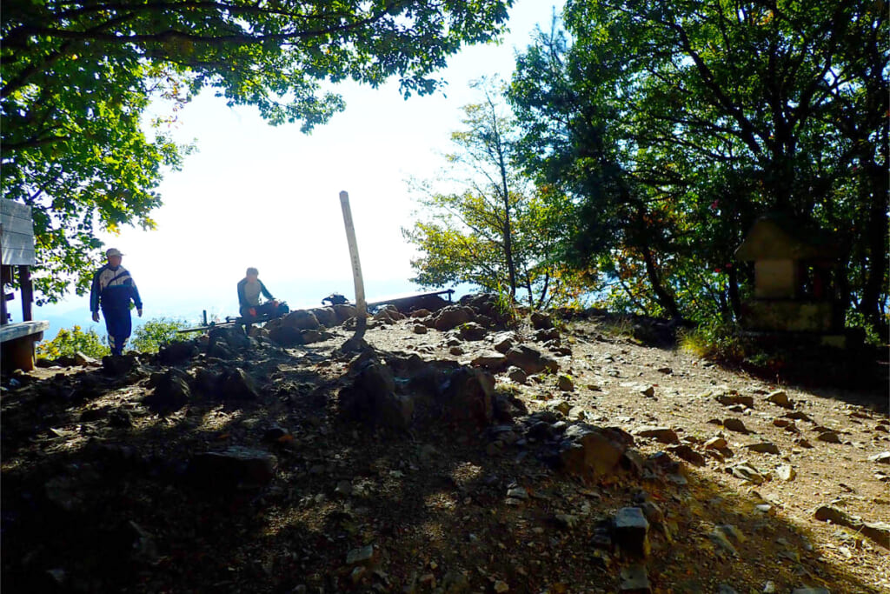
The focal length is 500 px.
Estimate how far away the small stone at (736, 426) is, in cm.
438.3
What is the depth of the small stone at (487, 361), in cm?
527.0
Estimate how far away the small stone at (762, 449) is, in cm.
398.4
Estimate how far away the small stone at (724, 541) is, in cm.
267.0
